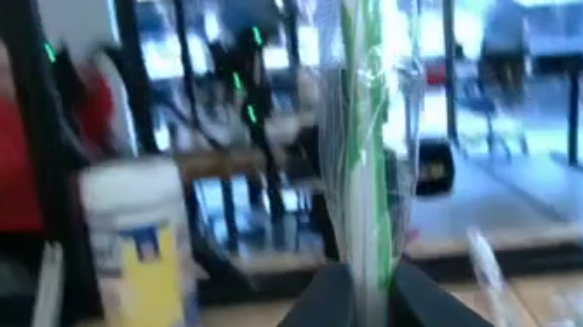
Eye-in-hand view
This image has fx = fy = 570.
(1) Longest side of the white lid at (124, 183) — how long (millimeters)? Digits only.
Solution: 101
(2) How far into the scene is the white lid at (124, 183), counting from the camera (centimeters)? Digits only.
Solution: 58.4
